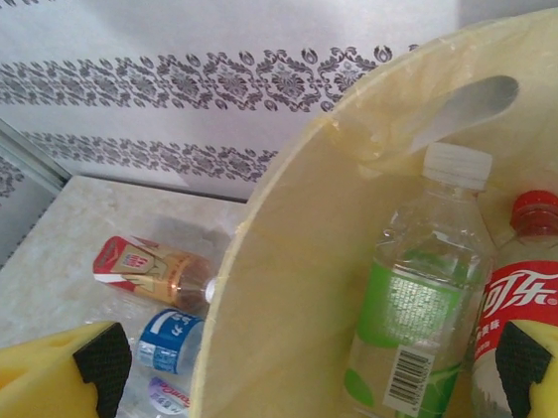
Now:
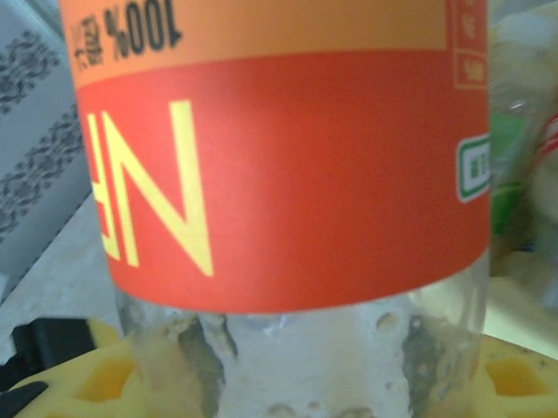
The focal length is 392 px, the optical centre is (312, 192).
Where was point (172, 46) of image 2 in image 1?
out of view
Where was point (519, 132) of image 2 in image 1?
[456, 306]
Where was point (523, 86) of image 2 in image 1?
[459, 240]
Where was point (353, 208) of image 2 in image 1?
out of view
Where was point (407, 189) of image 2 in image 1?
out of view
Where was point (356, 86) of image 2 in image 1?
out of view
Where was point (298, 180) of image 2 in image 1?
out of view
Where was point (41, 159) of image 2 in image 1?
out of view
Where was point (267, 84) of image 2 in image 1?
out of view
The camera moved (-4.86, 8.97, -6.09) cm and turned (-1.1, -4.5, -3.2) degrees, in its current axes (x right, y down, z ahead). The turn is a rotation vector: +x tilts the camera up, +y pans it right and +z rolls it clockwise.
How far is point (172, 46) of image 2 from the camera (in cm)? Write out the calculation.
In image 1: out of view, so can't triangulate
Depth by eye ≈ 4.5 cm
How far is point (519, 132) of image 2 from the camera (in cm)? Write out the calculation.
In image 1: (456, 306)
Lens distortion: small
Without the rotation = (456, 306) rotated by (1.1, 4.5, 3.2) degrees = (484, 310)
Parallax in y = 310 - 132 = 178 px
Pixels from centre = 310 - 192 = 118 px
Depth = (focal length × move down - pixels from centre × move ahead) / parallax = (392 × 8.97 - 118 × (-6.09)) / 178 = (3516.24 - (-718.62)) / 178 = 4234.86 / 178 = 23.8 cm
